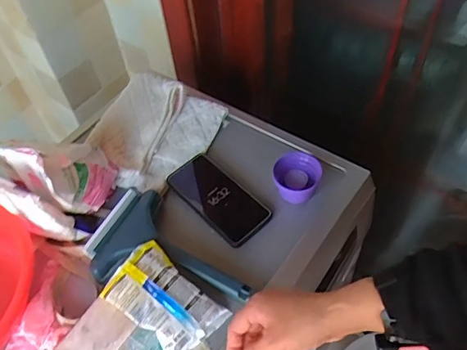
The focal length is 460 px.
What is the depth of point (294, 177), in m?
0.645
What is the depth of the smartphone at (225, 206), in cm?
68.4
